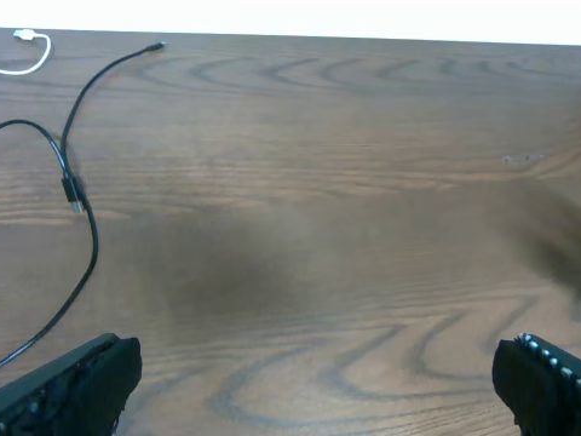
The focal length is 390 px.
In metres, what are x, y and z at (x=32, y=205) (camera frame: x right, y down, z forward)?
(-0.287, -0.014, 0.458)

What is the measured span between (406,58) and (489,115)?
0.181 meters

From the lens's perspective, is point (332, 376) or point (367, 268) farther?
point (367, 268)

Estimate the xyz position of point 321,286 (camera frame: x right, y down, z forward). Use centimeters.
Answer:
(3.6, 7.8, 44.8)

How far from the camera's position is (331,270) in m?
0.460

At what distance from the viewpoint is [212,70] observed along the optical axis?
612 millimetres

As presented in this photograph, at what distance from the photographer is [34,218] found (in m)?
0.449

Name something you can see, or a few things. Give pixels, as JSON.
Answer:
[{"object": "white cable", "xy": [26, 35]}, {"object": "black cable", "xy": [70, 191]}]

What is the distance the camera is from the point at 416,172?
1.837ft

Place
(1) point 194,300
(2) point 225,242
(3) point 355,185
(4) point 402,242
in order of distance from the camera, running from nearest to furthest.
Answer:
1. (1) point 194,300
2. (2) point 225,242
3. (4) point 402,242
4. (3) point 355,185

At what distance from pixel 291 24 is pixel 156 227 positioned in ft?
1.399

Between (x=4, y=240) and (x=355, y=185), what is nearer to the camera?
(x=4, y=240)

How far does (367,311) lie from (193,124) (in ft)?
1.119

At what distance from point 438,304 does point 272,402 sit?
0.220m

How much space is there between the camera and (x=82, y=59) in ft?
1.930

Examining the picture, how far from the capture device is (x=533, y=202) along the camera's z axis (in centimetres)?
56.1

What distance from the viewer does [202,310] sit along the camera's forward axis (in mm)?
418

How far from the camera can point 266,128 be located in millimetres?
565
